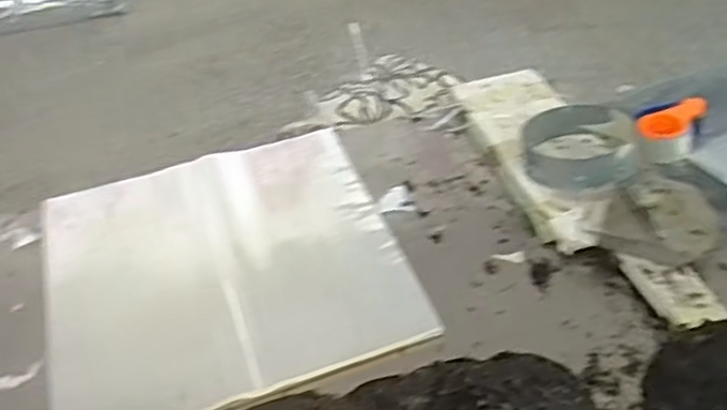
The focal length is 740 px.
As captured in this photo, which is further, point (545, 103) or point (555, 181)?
point (545, 103)

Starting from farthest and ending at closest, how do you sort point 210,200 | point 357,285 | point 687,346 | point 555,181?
point 210,200 → point 555,181 → point 357,285 → point 687,346

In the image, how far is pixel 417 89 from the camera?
5.654ft

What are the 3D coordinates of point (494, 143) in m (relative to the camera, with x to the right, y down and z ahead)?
(0.231, -0.107, 1.308)

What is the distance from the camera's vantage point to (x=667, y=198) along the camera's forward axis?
1106 mm

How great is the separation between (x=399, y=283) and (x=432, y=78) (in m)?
0.812

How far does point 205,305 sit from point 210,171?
35.8 centimetres

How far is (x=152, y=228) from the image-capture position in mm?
1238

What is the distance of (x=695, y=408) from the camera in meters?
0.672

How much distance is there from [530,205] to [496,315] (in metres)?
0.245

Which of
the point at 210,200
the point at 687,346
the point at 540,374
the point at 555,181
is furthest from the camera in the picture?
the point at 210,200

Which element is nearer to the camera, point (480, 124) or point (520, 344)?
point (520, 344)

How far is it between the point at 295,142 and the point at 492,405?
65.7cm

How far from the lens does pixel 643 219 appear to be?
1.080m

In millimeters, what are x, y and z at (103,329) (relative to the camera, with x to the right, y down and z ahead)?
(-366, 174, 1047)

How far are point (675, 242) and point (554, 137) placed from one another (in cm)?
32.3

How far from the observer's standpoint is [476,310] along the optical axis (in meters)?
1.025

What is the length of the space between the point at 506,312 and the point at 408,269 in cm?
15.4

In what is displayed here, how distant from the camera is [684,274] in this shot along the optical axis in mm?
1038

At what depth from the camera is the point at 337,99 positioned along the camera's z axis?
1.711 metres

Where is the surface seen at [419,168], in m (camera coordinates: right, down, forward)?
(0.099, -0.064, 1.309)

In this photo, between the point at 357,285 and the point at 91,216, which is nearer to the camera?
the point at 357,285

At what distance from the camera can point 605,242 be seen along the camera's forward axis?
42.30 inches
